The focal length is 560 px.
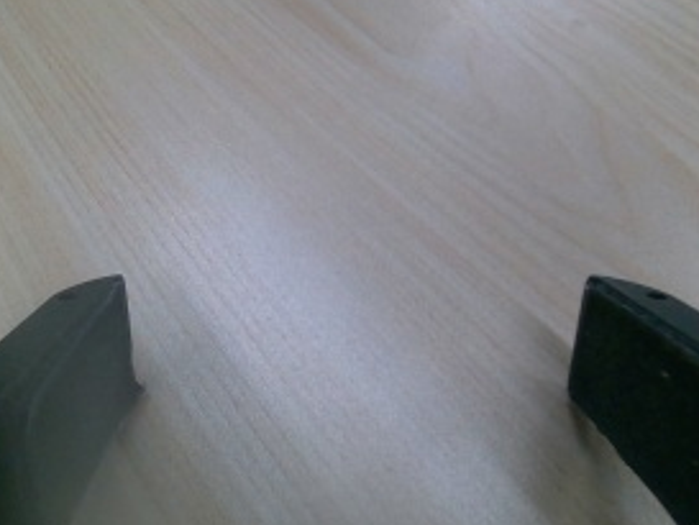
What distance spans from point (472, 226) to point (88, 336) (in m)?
0.081

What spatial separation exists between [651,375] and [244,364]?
0.065 meters

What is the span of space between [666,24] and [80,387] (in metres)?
0.170

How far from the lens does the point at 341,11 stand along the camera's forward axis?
0.155 metres

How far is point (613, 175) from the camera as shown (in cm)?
13.1

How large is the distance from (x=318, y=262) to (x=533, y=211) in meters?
0.048

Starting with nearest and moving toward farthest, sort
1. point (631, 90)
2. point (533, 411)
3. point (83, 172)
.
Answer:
point (533, 411) → point (83, 172) → point (631, 90)

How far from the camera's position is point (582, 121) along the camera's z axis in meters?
0.139

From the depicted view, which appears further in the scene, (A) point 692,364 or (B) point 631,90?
(B) point 631,90

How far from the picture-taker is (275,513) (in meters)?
0.091

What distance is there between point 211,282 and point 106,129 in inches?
2.00

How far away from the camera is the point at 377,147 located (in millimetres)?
131

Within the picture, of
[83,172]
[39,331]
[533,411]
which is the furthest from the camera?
[83,172]

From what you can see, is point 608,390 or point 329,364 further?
point 329,364

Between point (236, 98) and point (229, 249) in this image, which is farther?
point (236, 98)

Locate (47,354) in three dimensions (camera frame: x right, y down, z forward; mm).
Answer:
(-36, 11, 64)

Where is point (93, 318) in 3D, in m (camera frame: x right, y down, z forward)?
(-0.035, 0.008, 0.073)

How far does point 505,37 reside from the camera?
152mm

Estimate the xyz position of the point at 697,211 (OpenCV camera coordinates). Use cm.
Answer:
(7.5, -1.1, 12.7)

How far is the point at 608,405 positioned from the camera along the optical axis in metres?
0.083

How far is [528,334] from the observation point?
11.0 cm

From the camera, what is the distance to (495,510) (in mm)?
94

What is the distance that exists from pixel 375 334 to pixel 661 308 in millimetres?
48
